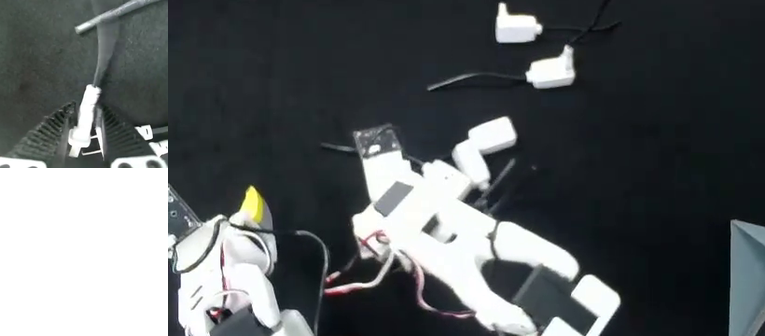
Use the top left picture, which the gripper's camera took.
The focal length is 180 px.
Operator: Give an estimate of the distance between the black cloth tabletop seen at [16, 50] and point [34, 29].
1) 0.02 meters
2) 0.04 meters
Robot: 1
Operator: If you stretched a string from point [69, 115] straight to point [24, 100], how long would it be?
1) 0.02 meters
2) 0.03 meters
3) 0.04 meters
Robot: 3
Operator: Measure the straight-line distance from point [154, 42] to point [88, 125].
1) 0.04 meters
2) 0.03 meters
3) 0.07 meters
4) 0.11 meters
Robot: 3
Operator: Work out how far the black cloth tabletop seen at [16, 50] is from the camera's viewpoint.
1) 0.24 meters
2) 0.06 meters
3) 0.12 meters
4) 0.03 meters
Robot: 3
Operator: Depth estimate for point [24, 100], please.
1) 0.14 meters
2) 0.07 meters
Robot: 1
